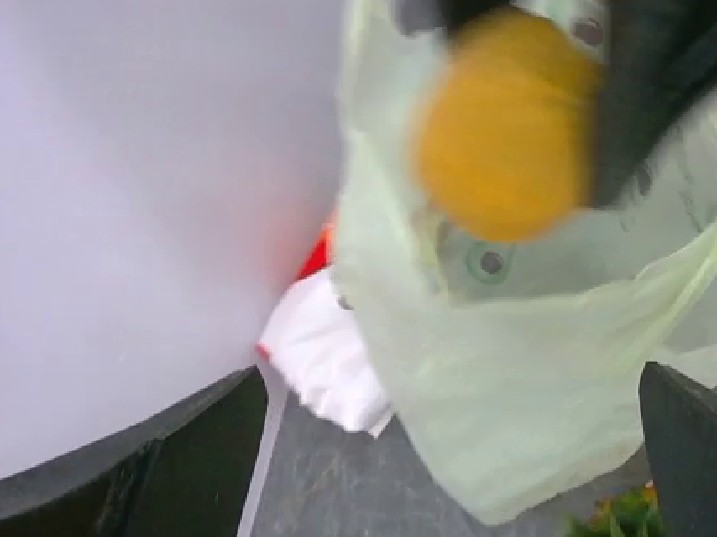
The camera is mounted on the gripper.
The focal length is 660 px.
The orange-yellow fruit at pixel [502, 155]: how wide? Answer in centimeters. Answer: 4.6 cm.
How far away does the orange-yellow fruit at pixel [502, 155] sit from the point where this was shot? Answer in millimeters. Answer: 172 mm.
